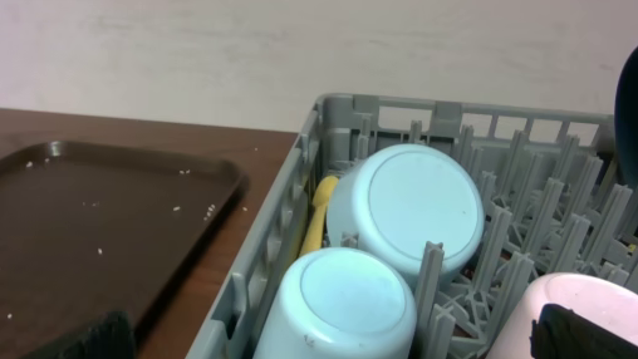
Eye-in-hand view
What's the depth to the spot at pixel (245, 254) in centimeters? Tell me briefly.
The spot at pixel (245, 254) sits 22.3 centimetres from the camera.
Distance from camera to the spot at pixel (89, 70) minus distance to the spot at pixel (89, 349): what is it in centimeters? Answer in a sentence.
Seen from the camera, the spot at pixel (89, 70) lies further off than the spot at pixel (89, 349) by about 55.7 centimetres.
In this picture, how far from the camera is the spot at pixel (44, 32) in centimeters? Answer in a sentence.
Looking through the camera, the spot at pixel (44, 32) is about 61.6 centimetres away.
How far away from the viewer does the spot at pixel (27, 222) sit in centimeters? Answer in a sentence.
Relative to the camera, the spot at pixel (27, 222) sits at a depth of 40.5 centimetres.
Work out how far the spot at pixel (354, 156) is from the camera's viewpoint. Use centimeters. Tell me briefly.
The depth of the spot at pixel (354, 156) is 51.1 centimetres.
